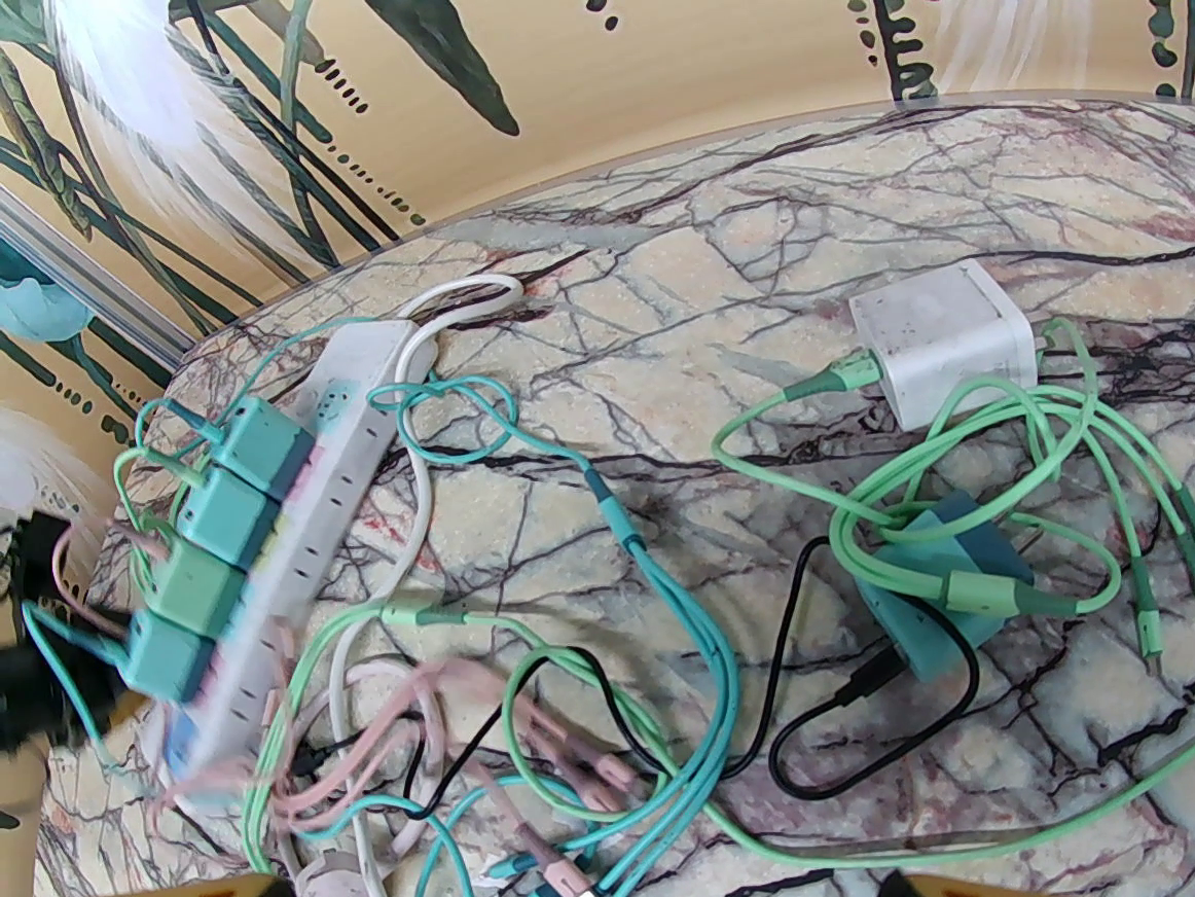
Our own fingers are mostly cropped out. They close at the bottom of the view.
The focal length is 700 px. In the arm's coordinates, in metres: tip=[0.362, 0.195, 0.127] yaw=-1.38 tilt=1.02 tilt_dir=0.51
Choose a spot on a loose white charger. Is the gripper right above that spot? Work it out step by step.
Loose white charger: pixel (941, 341)
Going straight down, the gripper lands at: (786, 854)
Offset right in the picture ≈ 0.080 m
Offset up in the picture ≈ 0.149 m
Picture right, in the arm's axes = (cos(yaw), sin(yaw)) = (cos(-1.38), sin(-1.38)) = (0.190, -0.982)
Picture up, in the arm's axes = (-sin(yaw), cos(yaw)) = (0.982, 0.190)
Move = offset right * picture right + offset up * picture up = 0.080 * (0.190, -0.982) + 0.149 * (0.982, 0.190) = (0.162, -0.050) m
Goal = tip + move = (0.362, 0.195) + (0.162, -0.050) = (0.524, 0.145) m
Distance to move = sqrt(0.162^2 + (-0.050)^2) = 0.170 m
Lined up (within 0.02 m)? 0.170 >= 0.02, so no
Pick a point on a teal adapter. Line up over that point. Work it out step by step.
Teal adapter: pixel (910, 618)
Going straight down, the gripper lands at: (786, 854)
Offset right in the picture ≈ 0.047 m
Offset up in the picture ≈ 0.063 m
Picture right, in the arm's axes = (cos(yaw), sin(yaw)) = (cos(-1.38), sin(-1.38)) = (0.190, -0.982)
Picture up, in the arm's axes = (-sin(yaw), cos(yaw)) = (0.982, 0.190)
Move = offset right * picture right + offset up * picture up = 0.047 * (0.190, -0.982) + 0.063 * (0.982, 0.190) = (0.071, -0.034) m
Goal = tip + move = (0.362, 0.195) + (0.071, -0.034) = (0.433, 0.161) m
Distance to move = sqrt(0.071^2 + (-0.034)^2) = 0.079 m
Lined up before the move (within 0.02 m)? 0.079 >= 0.02, so no
